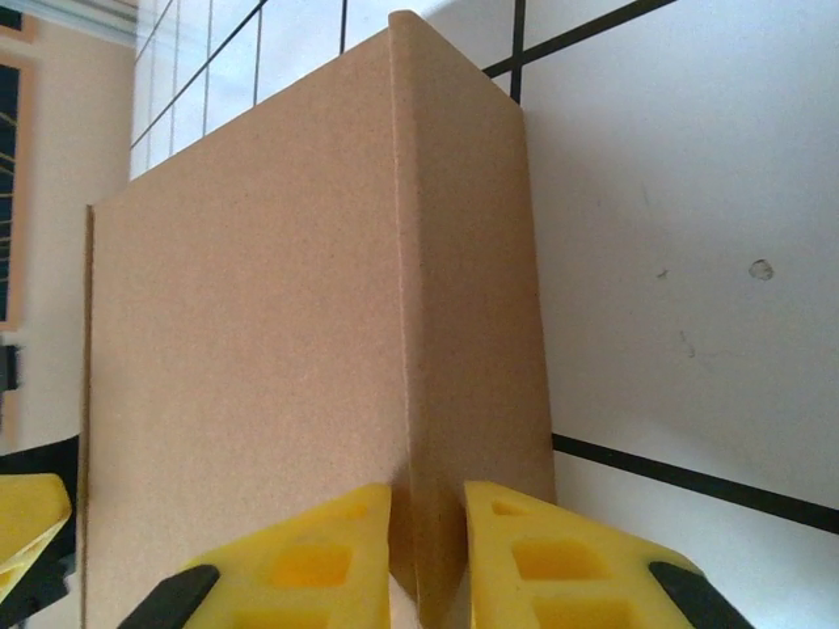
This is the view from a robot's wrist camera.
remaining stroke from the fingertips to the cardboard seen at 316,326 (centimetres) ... 2.9
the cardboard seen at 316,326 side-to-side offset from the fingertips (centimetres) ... 2.4 left
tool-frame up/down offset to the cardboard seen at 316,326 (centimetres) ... 2.2 up
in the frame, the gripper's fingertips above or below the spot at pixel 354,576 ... above
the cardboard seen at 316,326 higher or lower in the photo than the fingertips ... higher
